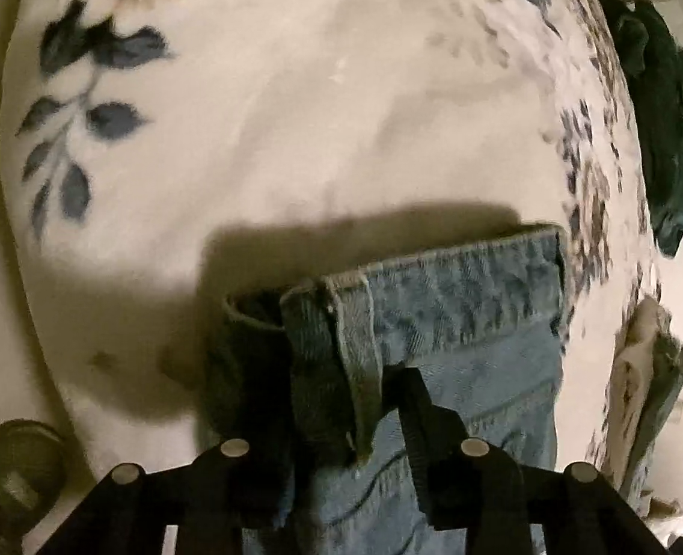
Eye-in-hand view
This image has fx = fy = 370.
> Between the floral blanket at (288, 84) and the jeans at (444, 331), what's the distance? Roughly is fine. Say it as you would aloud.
Four inches
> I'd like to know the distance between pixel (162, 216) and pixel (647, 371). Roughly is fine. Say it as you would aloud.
Twenty inches
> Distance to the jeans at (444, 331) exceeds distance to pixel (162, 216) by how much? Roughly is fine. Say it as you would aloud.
One inch
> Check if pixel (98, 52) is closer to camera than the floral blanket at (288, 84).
Yes
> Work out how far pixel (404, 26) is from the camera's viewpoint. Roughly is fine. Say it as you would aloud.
Six inches
